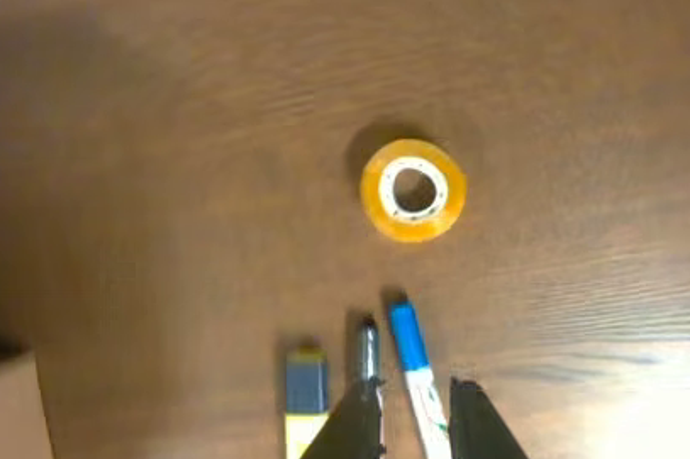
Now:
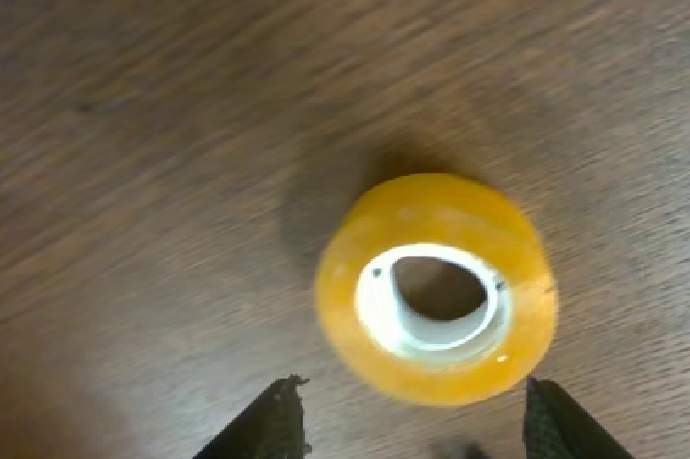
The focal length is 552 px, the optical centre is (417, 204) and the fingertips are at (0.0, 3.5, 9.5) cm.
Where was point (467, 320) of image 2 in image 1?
[423, 209]
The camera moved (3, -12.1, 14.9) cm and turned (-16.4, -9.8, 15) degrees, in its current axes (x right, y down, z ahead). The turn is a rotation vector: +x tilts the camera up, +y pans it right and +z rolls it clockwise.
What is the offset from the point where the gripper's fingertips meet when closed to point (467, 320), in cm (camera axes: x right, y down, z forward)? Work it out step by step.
Same point in image 1: (423, 209)
Lens distortion: small
With the camera's turn undone = (423, 209) rotated by (16.4, 9.8, -15) degrees = (500, 32)
Shift in y = 32 - 320 = -288 px
Pixels from centre = 32 - 204 = -172 px
Depth = (focal length * move down - pixels from centre * move ahead) / shift = (552 * (-12.1) - (-172) * 14.9) / (-288) = (-6679.2 - (-2562.8)) / (-288) = -4116.4 / (-288) = 14.3 cm
Right of the camera = (x - centre x) * depth / focal length = (467 - 417) * 14.3 / 552 = 1.3 cm
Down from the camera = (y - centre y) * depth / focal length = (320 - 204) * 14.3 / 552 = 3.0 cm
From the fingertips = (right, down, depth) - fingertips = (1.3, 3.0, 14.3) - (0.0, 3.5, 9.5) = (1.3, -0.5, 4.8) cm
Between the fingers? no
